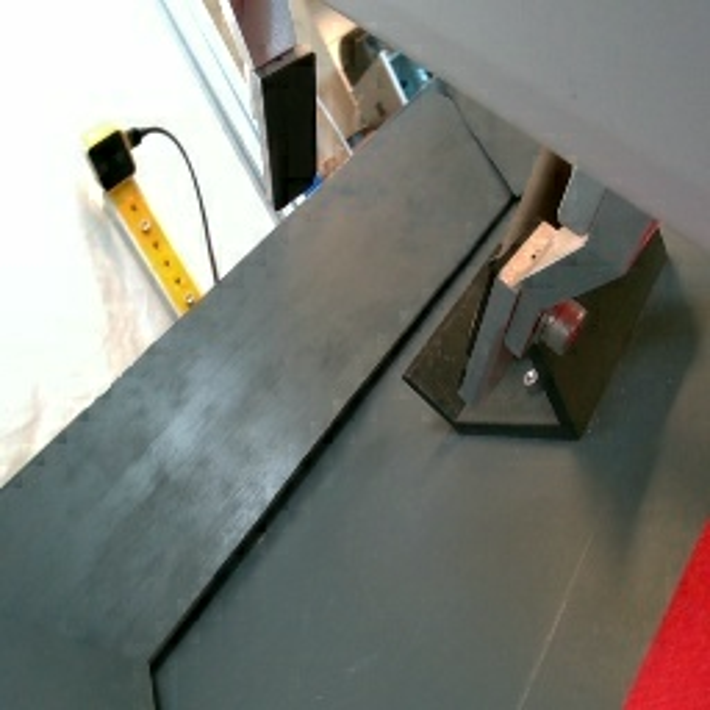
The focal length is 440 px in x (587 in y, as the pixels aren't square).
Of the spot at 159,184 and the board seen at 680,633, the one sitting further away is the spot at 159,184.
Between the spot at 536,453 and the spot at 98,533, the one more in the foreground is the spot at 536,453.
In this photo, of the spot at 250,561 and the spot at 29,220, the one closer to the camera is the spot at 250,561.
